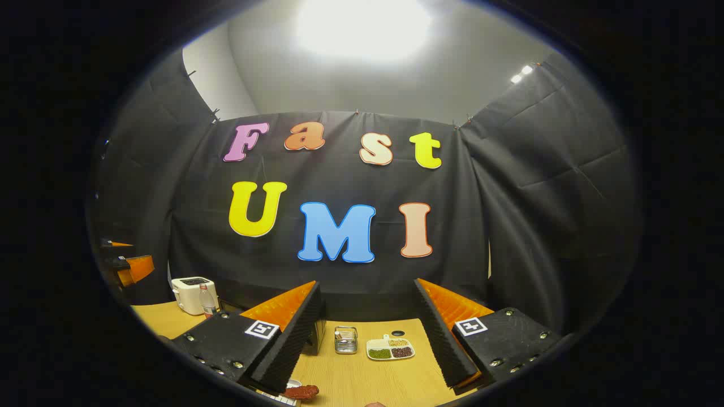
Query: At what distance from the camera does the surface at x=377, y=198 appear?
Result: 86 cm.
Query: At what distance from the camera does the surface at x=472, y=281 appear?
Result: 71 cm.
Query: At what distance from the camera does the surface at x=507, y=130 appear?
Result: 66 cm.
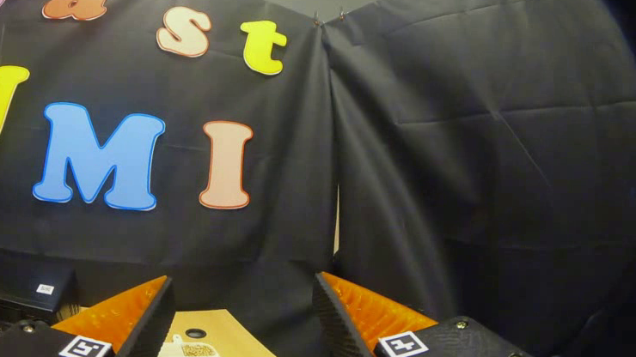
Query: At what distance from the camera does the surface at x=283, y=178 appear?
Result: 88 cm.
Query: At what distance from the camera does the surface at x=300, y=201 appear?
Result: 89 cm.
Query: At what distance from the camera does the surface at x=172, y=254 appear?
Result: 63 cm.
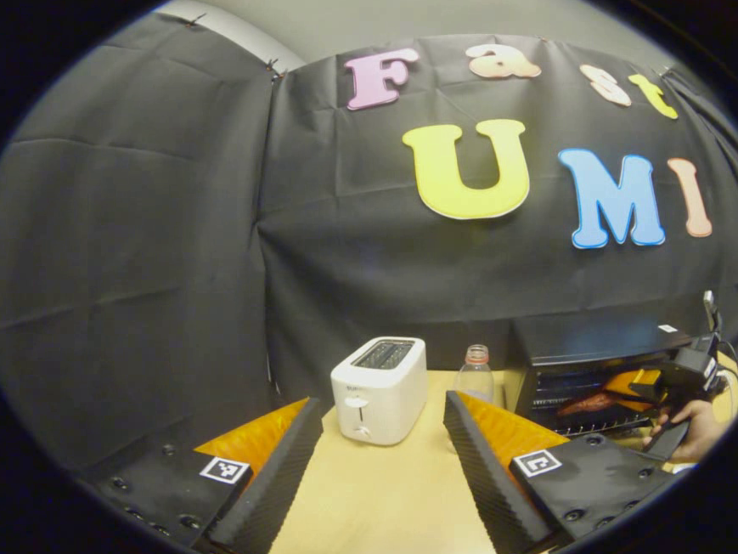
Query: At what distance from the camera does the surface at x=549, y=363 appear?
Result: 31 cm.
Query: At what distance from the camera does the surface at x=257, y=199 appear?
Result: 82 cm.
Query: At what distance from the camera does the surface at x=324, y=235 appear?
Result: 78 cm.
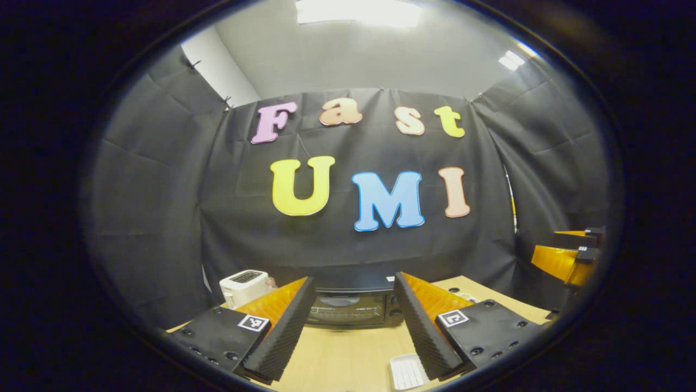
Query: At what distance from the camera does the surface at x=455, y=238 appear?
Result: 80 cm.
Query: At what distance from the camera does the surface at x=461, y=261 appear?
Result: 78 cm.
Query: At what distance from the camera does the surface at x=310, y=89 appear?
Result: 238 cm.
